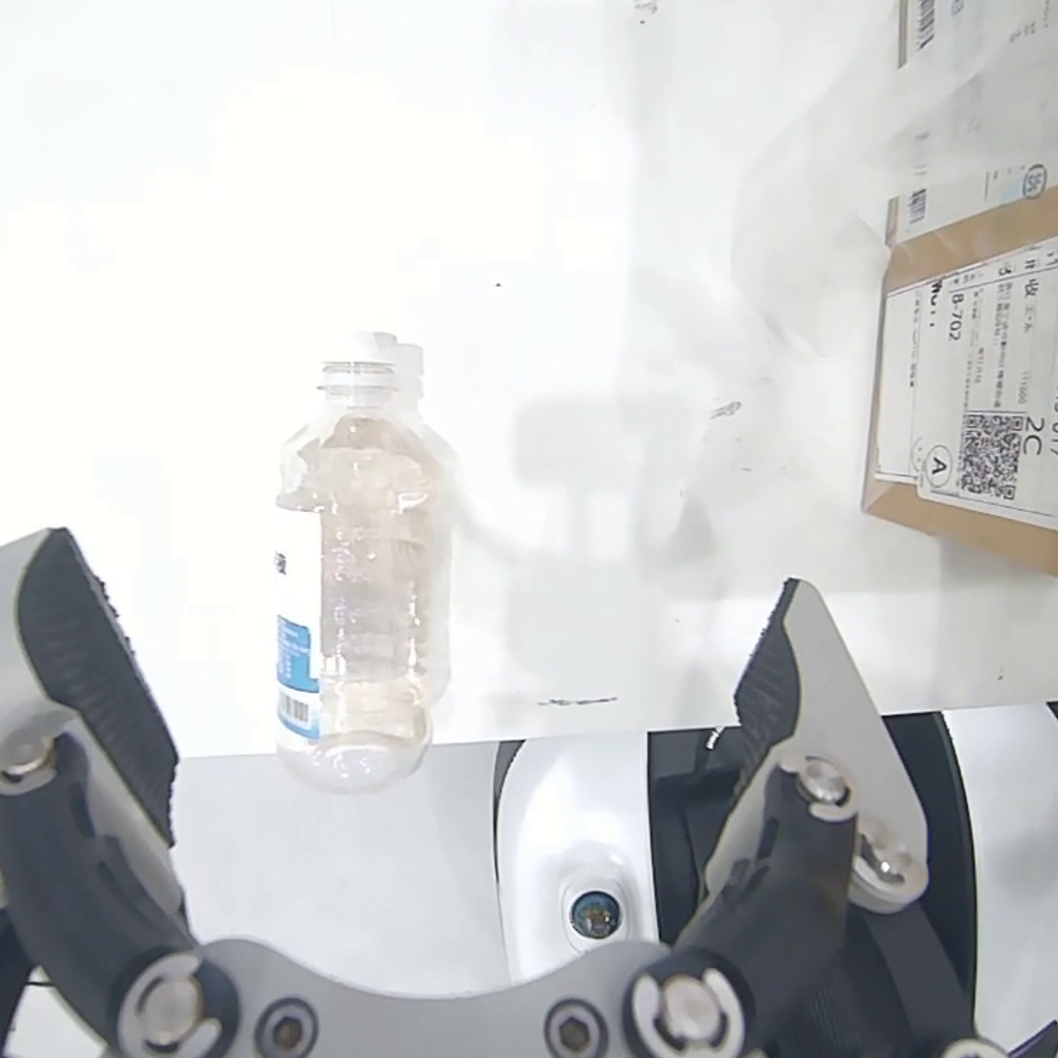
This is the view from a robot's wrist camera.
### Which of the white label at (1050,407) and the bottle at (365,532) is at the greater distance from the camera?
The bottle

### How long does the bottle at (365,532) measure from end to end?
19.0cm

